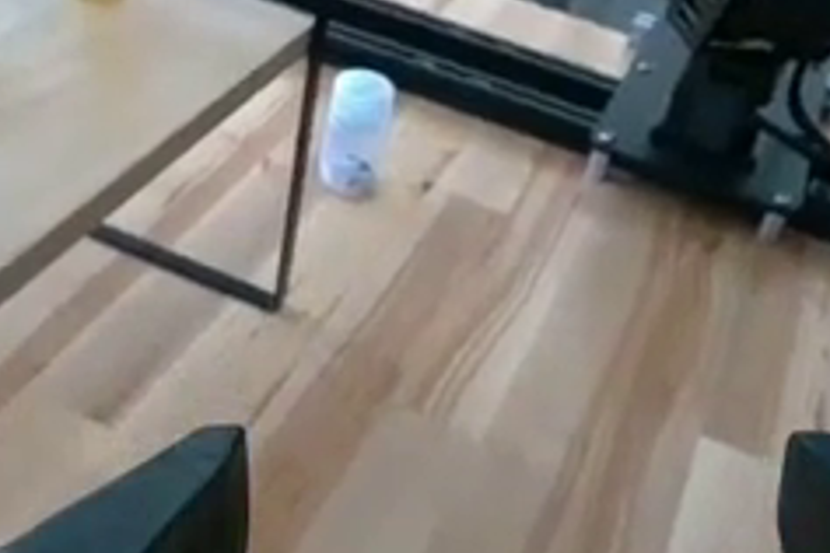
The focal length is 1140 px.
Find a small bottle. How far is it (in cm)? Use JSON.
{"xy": [351, 131], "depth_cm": 60.1}
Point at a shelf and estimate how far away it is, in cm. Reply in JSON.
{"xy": [12, 110], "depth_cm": 36.0}
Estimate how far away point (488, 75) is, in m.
0.721
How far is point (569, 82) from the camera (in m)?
0.727
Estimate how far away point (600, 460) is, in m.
0.492
